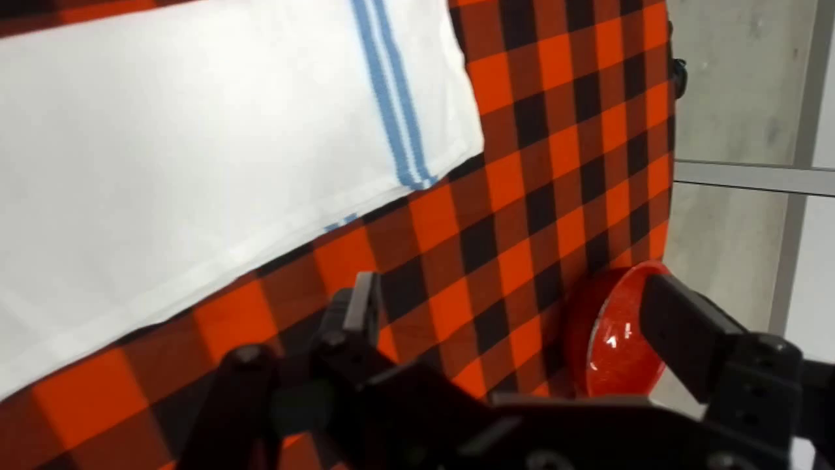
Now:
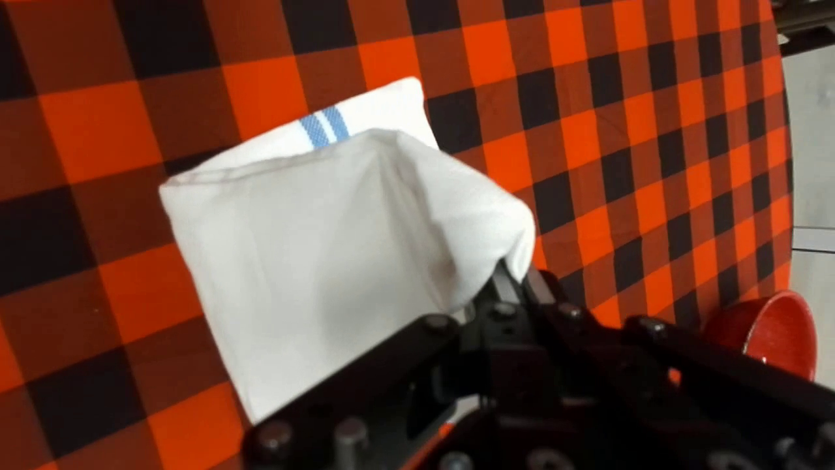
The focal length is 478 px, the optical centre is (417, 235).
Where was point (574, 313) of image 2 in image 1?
on the gripper
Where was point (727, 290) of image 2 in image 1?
[595, 258]
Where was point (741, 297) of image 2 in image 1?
[609, 265]
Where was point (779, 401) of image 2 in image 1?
on the gripper
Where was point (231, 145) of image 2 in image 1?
out of view
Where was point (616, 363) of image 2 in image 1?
on the gripper
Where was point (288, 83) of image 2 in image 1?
out of view
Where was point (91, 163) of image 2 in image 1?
out of view
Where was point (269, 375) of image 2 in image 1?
out of view
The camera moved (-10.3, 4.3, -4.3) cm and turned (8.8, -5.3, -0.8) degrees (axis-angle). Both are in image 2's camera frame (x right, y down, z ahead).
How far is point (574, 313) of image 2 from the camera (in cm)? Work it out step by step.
Match in image 1: it moves with the camera, so can't triangulate
Estimated depth ≈ 12.8 cm
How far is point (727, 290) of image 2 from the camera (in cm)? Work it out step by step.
Match in image 1: (595, 258)
Lens distortion: small
Corrected for the turn = (595, 258) rotated by (-8.8, 5.3, 0.8) degrees = (651, 338)
Disparity in x = 651 − 727 = -76 px
Pixels from centre = 651 − 417 = 234 px
Depth = (focal length × move right − pixels from centre × move ahead) ÷ disparity = (478 × (-10.3) − 234 × (-4.3)) ÷ (-76) = (-4923.4 − (-1006.2)) ÷ (-76) = -3917.2 ÷ (-76) = 51.5 cm
